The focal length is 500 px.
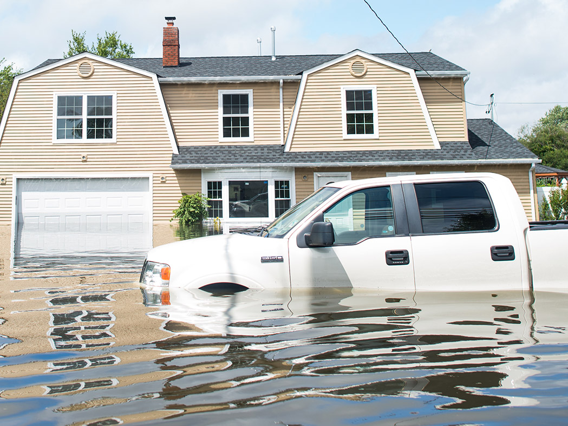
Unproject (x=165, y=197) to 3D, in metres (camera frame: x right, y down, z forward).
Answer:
(-4.42, -0.57, 18.90)

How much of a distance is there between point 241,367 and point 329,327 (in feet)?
3.90

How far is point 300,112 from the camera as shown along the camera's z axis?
1908 cm

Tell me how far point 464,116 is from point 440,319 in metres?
17.1

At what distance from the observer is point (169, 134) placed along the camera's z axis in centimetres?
1909

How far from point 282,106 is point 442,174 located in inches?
591

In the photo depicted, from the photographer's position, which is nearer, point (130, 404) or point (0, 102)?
point (130, 404)

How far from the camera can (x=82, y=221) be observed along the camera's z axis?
61.1 ft

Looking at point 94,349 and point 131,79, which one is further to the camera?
point 131,79

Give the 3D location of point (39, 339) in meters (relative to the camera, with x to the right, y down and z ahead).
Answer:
(-2.04, 1.05, 4.20)

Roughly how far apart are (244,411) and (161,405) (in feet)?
1.58

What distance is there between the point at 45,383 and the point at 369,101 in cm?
1789

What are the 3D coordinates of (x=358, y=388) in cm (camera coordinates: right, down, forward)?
(45, 107, 306)

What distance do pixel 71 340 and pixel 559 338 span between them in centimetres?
399

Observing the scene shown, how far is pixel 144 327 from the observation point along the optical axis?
4514 millimetres

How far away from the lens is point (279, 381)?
3.19 meters

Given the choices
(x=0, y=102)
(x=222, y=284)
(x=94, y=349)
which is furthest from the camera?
(x=0, y=102)

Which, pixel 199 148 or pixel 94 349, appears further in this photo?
pixel 199 148

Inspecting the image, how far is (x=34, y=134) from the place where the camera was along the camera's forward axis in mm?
18969

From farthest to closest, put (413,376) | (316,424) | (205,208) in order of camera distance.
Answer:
(205,208)
(413,376)
(316,424)

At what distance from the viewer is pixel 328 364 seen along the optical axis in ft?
11.5

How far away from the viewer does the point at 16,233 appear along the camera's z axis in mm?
16421

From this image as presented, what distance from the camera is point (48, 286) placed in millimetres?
6865
